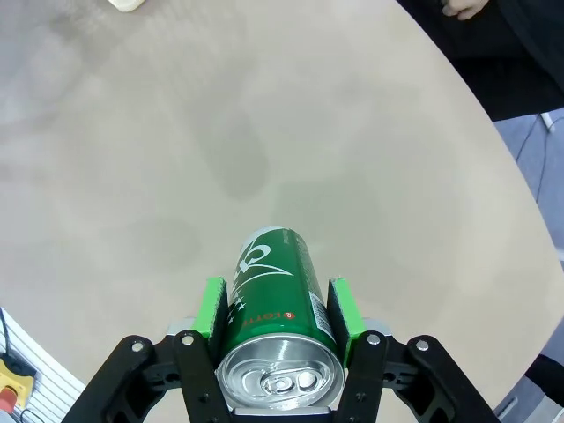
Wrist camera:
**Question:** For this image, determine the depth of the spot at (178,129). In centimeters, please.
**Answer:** 28.3

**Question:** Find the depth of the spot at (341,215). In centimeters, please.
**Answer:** 32.0

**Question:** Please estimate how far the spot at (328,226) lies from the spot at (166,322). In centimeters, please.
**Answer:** 19.7

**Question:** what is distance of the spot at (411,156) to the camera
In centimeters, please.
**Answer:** 32.3

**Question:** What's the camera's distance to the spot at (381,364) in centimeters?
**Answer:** 8.7

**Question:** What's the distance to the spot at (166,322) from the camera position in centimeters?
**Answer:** 30.6

